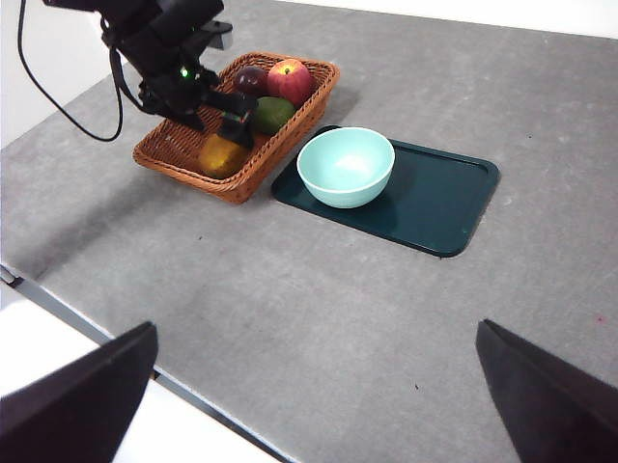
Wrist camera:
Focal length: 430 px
**Question:** what is distance of the spot at (386, 259) to the camera
[millimeters]
**Answer:** 500 millimetres.

**Question:** Give me the range from the camera to the spot at (185, 399). [millimeters]
**Answer:** 433 millimetres.

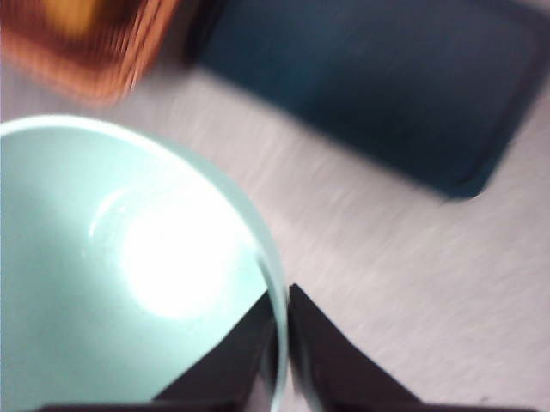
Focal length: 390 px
**Question:** what is distance of the spot at (314, 108) to the camera
[millimeters]
**Answer:** 315 millimetres.

**Question:** Give me the range from the camera to the spot at (326, 66). [millimeters]
**Answer:** 312 millimetres.

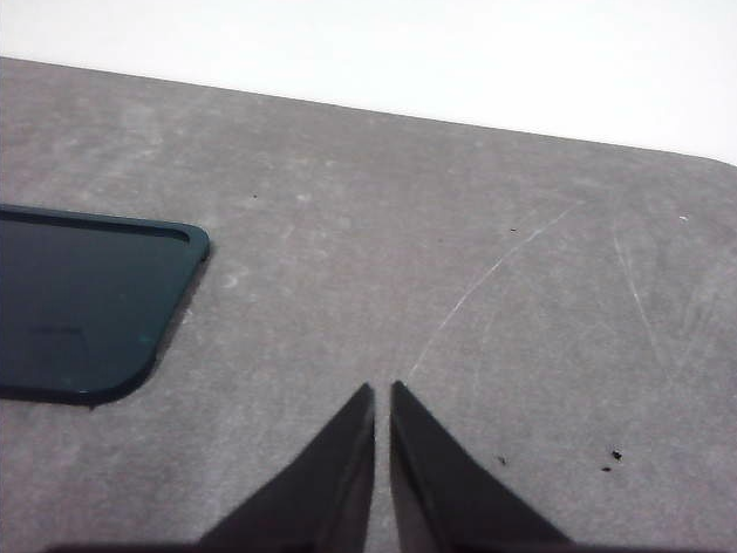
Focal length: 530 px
**Question:** what is distance of the spot at (514, 81) to the camera
[millimeters]
**Answer:** 653 millimetres.

**Question:** Give me the range from the camera to the spot at (298, 275). [millimeters]
**Answer:** 362 millimetres.

